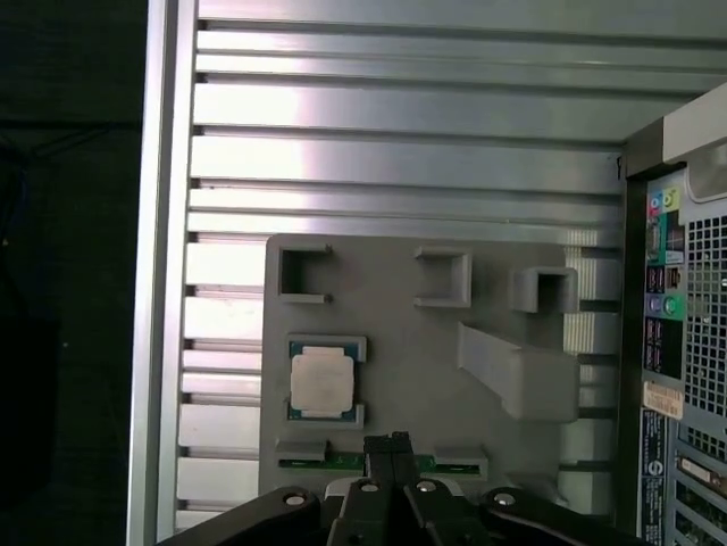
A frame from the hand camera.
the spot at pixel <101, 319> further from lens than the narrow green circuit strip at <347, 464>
yes
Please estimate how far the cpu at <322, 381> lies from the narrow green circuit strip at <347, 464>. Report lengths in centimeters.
about 6.3 cm
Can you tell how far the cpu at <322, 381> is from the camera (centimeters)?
about 31.2 cm
